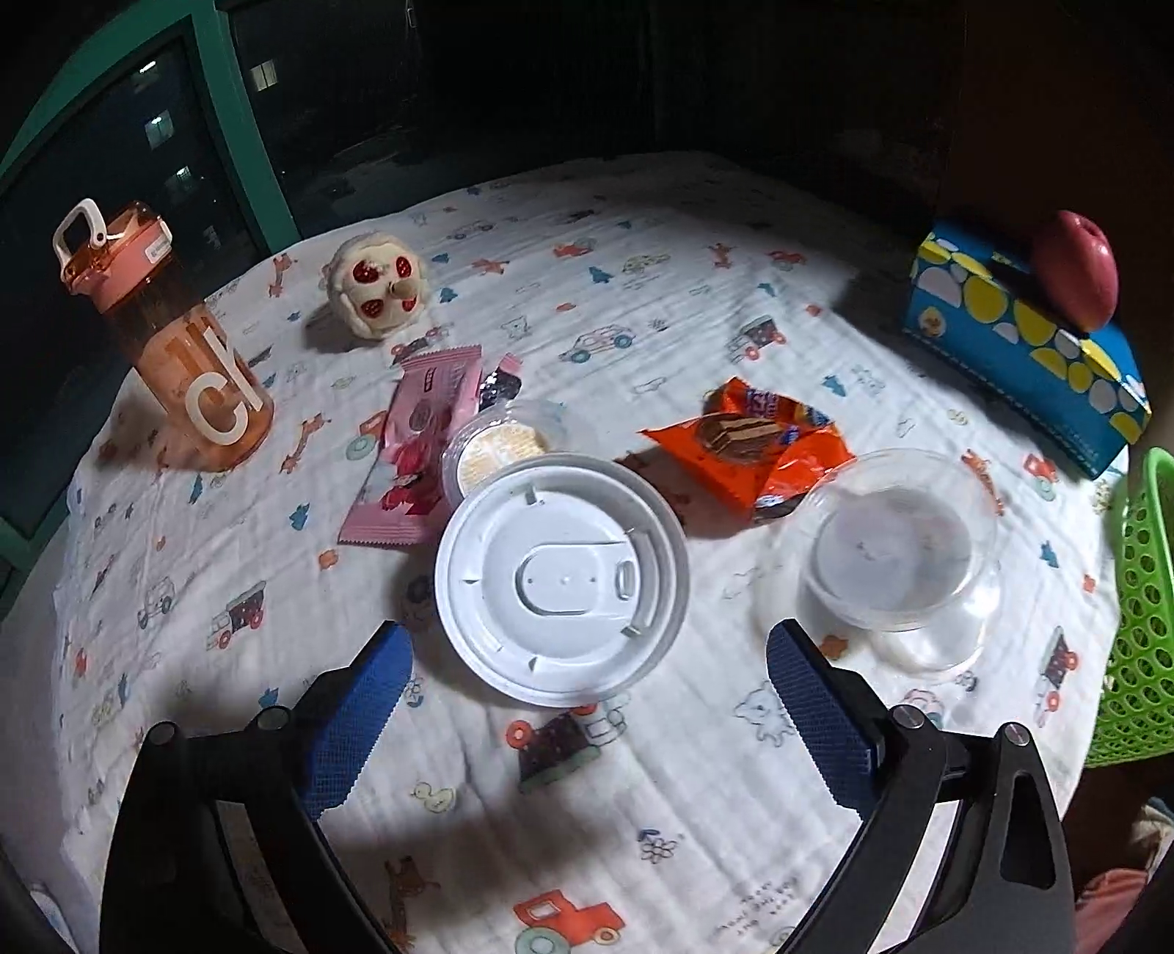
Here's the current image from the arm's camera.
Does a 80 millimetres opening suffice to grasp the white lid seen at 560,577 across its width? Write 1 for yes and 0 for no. 0
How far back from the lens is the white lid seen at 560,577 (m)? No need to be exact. Its depth is about 0.17 metres.
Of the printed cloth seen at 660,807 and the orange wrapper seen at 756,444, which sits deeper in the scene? The orange wrapper is farther.
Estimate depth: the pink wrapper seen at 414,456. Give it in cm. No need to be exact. It's 24 centimetres away.
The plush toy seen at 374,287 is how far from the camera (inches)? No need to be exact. The camera is 11 inches from the plush toy seen at 374,287.
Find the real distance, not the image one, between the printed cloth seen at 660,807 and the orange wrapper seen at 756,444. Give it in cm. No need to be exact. They're about 16 centimetres apart.
